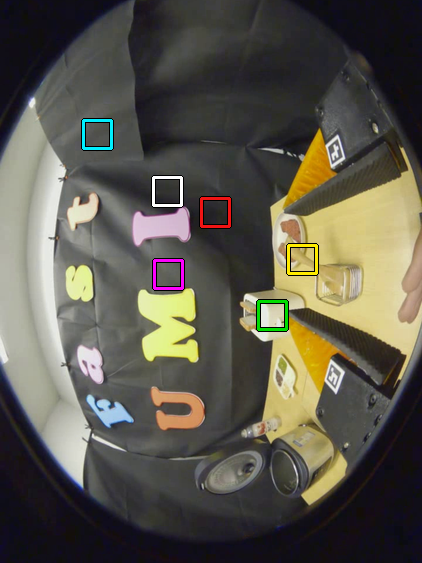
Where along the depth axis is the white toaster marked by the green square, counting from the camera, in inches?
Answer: 20.6 inches.
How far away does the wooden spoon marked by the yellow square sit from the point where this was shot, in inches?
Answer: 12.8 inches.
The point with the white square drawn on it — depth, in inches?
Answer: 33.2 inches.
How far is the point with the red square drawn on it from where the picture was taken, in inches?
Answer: 34.3 inches.
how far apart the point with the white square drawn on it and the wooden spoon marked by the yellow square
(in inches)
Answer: 31.3 inches.
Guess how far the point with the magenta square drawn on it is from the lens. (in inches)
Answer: 34.5 inches.
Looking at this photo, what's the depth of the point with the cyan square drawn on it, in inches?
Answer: 21.9 inches.
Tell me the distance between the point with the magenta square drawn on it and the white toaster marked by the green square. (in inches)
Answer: 22.6 inches.
